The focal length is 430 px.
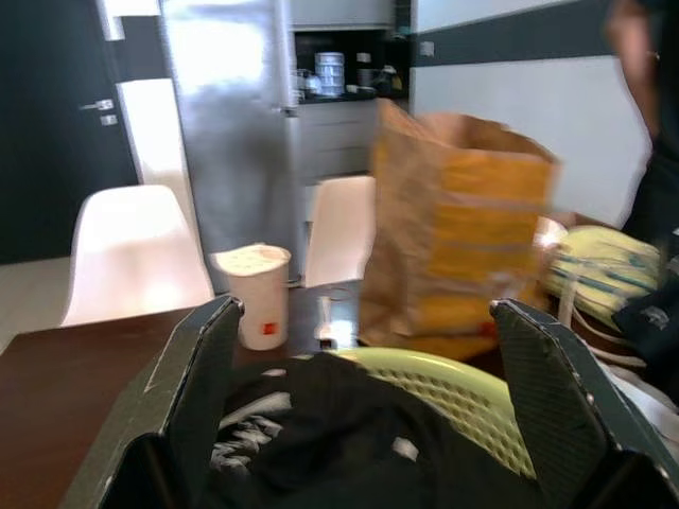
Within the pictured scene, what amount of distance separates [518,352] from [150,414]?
77 millimetres

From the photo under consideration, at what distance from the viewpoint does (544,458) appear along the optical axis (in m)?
0.084

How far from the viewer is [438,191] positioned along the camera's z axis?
389 millimetres

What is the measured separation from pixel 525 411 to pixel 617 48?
1.126m

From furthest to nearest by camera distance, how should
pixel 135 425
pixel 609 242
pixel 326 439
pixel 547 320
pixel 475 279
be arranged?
pixel 609 242
pixel 475 279
pixel 326 439
pixel 547 320
pixel 135 425

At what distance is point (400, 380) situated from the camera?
39.6cm

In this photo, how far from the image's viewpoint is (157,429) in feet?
0.216

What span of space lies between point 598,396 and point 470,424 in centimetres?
32.3

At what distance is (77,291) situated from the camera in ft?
3.121

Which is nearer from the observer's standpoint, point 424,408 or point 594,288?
point 424,408

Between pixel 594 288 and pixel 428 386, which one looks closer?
pixel 428 386

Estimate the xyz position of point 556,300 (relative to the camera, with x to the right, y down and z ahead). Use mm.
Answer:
(298, 65, 599)

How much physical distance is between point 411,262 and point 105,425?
37.7 centimetres

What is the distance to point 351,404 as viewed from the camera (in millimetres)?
334

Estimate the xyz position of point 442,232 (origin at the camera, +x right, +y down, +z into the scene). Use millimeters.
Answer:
(94, -20, 407)

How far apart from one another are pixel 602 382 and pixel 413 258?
0.354m

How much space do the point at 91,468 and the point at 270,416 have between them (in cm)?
27.8

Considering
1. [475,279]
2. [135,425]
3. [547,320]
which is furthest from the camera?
[475,279]

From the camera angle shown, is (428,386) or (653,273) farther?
(653,273)

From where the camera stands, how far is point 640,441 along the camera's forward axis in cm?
6.5

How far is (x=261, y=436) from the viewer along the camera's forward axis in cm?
30.9

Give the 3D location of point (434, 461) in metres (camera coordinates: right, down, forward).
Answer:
(0.065, 0.148, 0.305)

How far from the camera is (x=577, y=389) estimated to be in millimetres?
74
